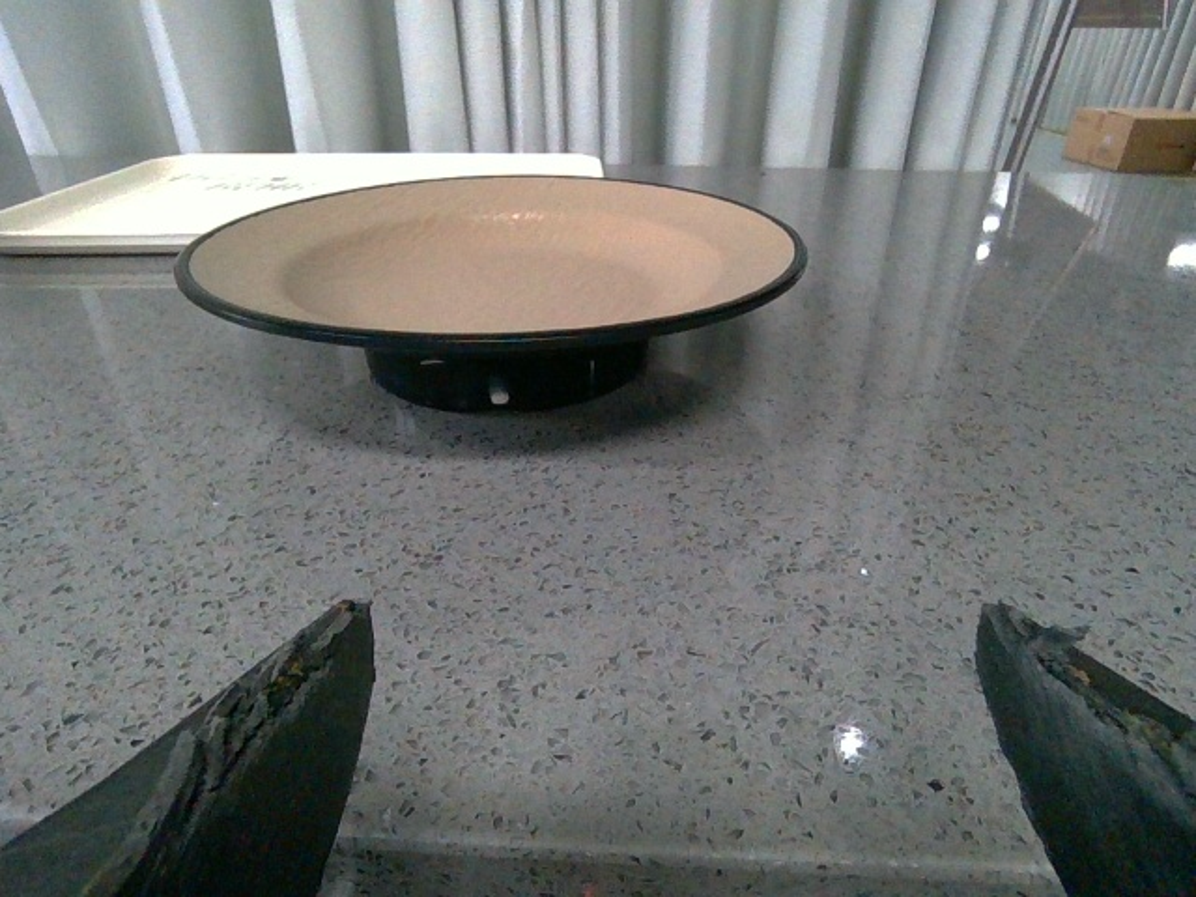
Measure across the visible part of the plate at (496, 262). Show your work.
True size ≈ 18.0 cm
Edges: (198, 305), (794, 285)
Apparent size = sqrt((794 - 198)^2 + (305 - 285)^2) = 596 px
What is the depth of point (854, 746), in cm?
14.1
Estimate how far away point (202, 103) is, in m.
0.689
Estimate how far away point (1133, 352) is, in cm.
31.6
